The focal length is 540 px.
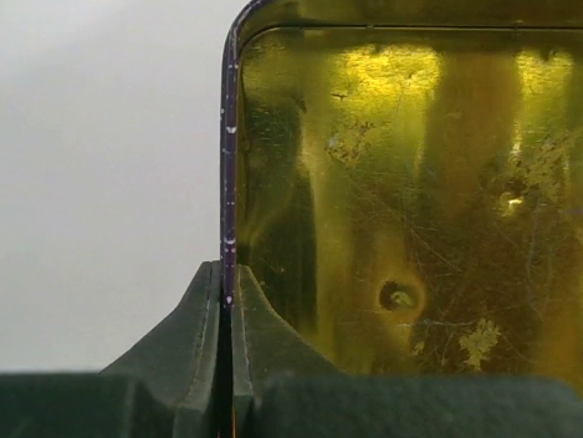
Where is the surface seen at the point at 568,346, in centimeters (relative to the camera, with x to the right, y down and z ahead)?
(8.8, 4.1, 18.0)

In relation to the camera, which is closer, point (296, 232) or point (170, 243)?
point (296, 232)

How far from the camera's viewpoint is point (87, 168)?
60.2 cm

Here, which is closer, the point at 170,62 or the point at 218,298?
the point at 218,298

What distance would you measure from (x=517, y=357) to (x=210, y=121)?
0.530m

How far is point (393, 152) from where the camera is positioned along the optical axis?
0.161 meters

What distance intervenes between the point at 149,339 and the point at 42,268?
594 millimetres

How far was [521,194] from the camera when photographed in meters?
0.168

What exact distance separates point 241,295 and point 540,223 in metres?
0.103

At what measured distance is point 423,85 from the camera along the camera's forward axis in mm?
158

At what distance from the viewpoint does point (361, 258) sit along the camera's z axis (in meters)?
0.166

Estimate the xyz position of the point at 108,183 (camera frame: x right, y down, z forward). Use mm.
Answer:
(-219, -42, 620)

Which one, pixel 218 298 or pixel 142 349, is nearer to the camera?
pixel 142 349

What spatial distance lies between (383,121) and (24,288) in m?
0.583

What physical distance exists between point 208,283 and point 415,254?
7.1 cm

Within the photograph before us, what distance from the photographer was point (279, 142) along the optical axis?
0.512ft

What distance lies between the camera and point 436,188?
0.540 ft

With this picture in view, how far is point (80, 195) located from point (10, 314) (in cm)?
17.0

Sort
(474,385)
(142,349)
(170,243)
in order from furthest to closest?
(170,243), (142,349), (474,385)

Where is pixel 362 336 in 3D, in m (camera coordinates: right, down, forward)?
(0.021, 0.036, 0.170)

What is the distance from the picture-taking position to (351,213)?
0.163 metres

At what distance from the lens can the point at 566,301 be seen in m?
0.177

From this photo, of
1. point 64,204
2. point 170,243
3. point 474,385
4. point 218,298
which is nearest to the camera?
point 474,385
